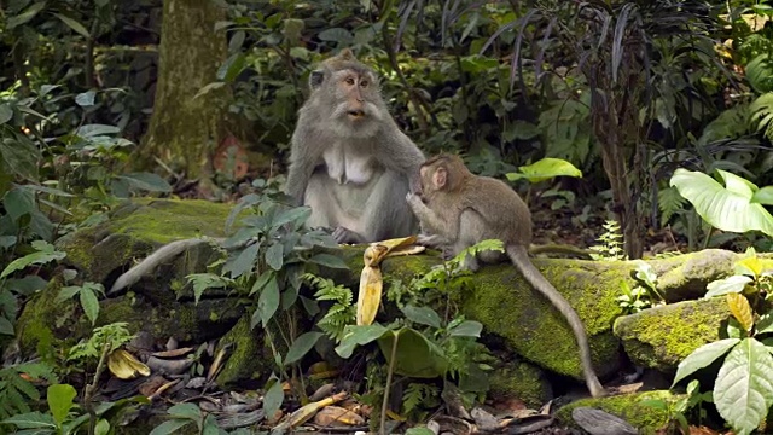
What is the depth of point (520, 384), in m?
4.930
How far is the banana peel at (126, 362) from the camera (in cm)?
546.1
